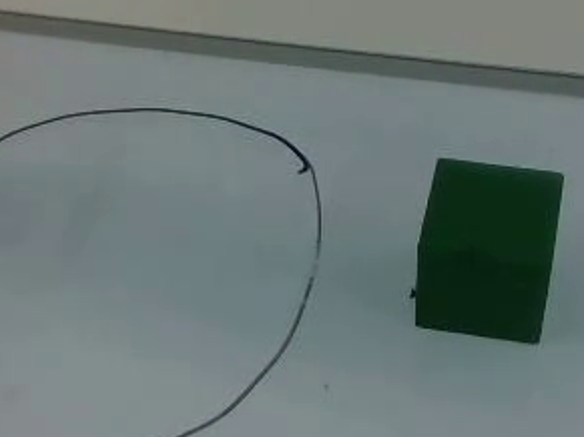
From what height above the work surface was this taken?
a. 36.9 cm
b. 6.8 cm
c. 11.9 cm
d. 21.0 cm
a.

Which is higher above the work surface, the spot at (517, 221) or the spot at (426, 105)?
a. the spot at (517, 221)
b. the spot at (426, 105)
a.

